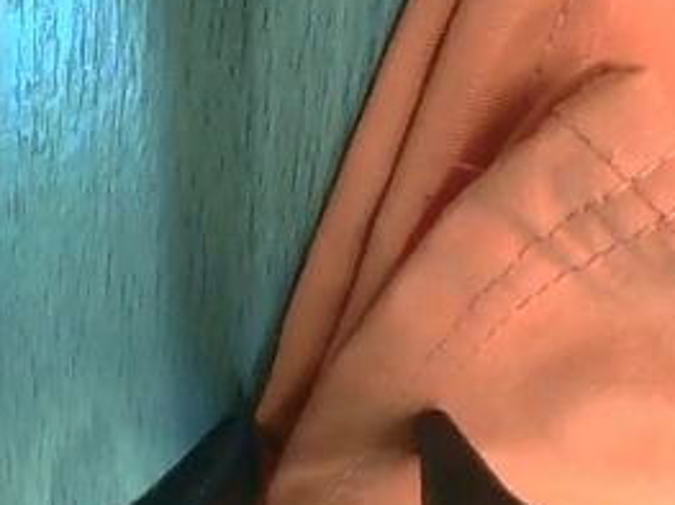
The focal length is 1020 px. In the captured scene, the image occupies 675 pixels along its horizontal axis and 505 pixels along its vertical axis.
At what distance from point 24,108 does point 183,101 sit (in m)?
0.019

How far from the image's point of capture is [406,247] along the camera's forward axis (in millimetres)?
136

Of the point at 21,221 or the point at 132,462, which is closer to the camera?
the point at 21,221

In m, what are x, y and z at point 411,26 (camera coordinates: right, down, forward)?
(0.009, -0.027, 0.122)

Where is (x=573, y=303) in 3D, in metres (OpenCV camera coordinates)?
(0.032, 0.007, 0.135)

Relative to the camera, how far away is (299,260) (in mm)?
138

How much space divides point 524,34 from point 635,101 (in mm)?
16

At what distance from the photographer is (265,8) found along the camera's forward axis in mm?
121

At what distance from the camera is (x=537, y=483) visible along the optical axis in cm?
15.3

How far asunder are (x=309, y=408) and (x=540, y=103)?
0.054m

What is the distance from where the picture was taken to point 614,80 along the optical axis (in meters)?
0.123

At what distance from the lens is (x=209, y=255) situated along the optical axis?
13.7 cm

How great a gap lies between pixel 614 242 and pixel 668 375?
2.5cm

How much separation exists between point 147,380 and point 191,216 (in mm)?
28

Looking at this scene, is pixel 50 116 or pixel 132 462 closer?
pixel 50 116

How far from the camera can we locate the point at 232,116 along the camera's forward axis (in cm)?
12.7

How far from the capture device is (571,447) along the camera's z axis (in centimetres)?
14.8

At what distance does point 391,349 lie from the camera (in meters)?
0.140

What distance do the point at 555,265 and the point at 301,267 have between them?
0.112ft

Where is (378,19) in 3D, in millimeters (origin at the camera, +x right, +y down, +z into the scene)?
(5, -28, 122)
